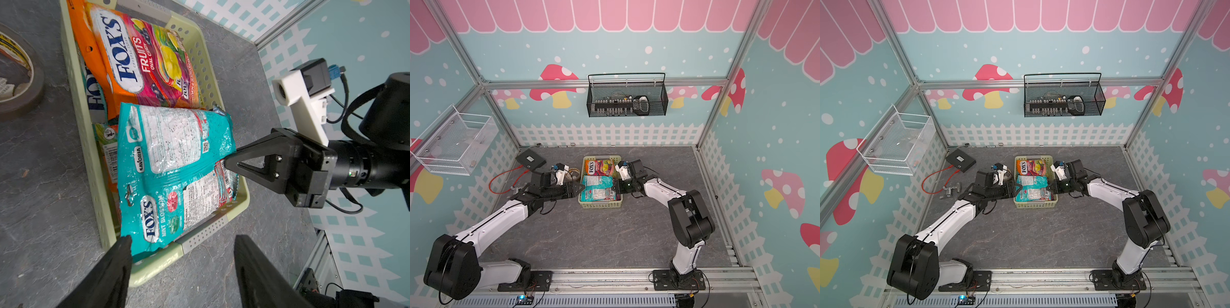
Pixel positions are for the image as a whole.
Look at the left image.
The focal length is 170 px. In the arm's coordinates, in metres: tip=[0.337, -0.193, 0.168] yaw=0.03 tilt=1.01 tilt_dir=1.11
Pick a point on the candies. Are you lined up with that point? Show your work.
Candies: pixel (135, 61)
Going straight down, the gripper lands at: (104, 233)
Gap right in the picture ~ -0.016 m (measured in the arm's xy plane; from this camera angle, the point appears right of the landing spot)
Gap up in the picture ~ 0.173 m
Picture right, in the arm's axes = (cos(yaw), sin(yaw)) = (cos(0.03), sin(0.03)) = (1.000, 0.030)
Picture up, in the arm's axes = (-sin(yaw), cos(yaw)) = (-0.030, 1.000)
Move = gap right * picture right + gap up * picture up = -0.016 * (1.000, 0.030) + 0.173 * (-0.030, 1.000) = (-0.021, 0.173) m
New position = tip + move = (0.337, -0.193) + (-0.021, 0.173) = (0.316, -0.020) m
Distance to move = sqrt((-0.021)**2 + 0.173**2) = 0.174 m
Lined up (within 0.02 m)? 0.174 >= 0.02, so no
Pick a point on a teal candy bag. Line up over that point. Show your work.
Teal candy bag: pixel (166, 187)
Going straight down, the gripper lands at: (104, 233)
Gap right in the picture ~ 0.023 m
Gap up in the picture ~ 0.039 m
Picture right, in the arm's axes = (cos(yaw), sin(yaw)) = (cos(0.03), sin(0.03)) = (1.000, 0.030)
Picture up, in the arm's axes = (-sin(yaw), cos(yaw)) = (-0.030, 1.000)
Move = gap right * picture right + gap up * picture up = 0.023 * (1.000, 0.030) + 0.039 * (-0.030, 1.000) = (0.022, 0.040) m
New position = tip + move = (0.337, -0.193) + (0.022, 0.040) = (0.359, -0.153) m
Distance to move = sqrt(0.022**2 + 0.040**2) = 0.046 m
Lined up before the move (within 0.02 m)? 0.046 >= 0.02, so no
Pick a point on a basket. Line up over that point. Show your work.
Basket: pixel (82, 112)
Going straight down, the gripper lands at: (104, 233)
Gap right in the picture ~ -0.056 m
Gap up in the picture ~ 0.098 m
Picture right, in the arm's axes = (cos(yaw), sin(yaw)) = (cos(0.03), sin(0.03)) = (1.000, 0.030)
Picture up, in the arm's axes = (-sin(yaw), cos(yaw)) = (-0.030, 1.000)
Move = gap right * picture right + gap up * picture up = -0.056 * (1.000, 0.030) + 0.098 * (-0.030, 1.000) = (-0.059, 0.096) m
New position = tip + move = (0.337, -0.193) + (-0.059, 0.096) = (0.278, -0.097) m
Distance to move = sqrt((-0.059)**2 + 0.096**2) = 0.113 m
Lined up before the move (within 0.02 m)? 0.113 >= 0.02, so no
